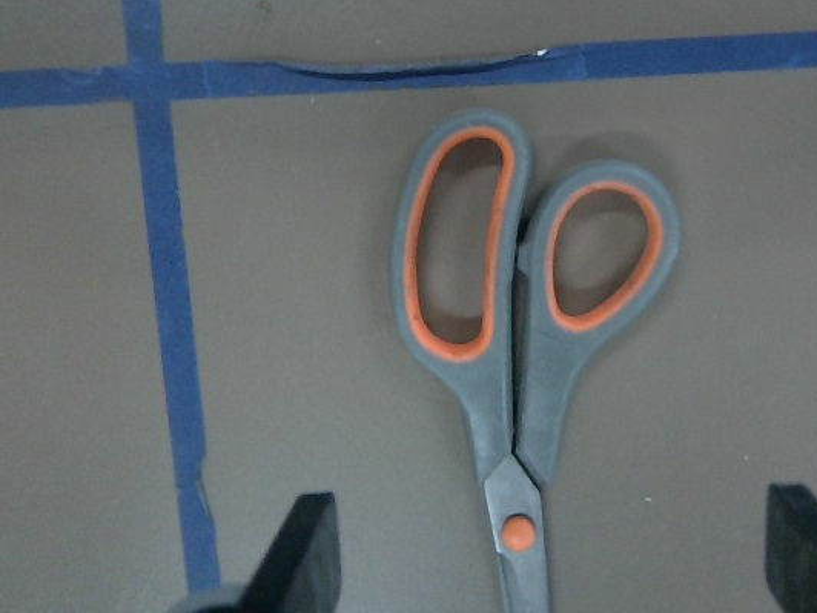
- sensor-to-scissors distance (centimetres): 20.5
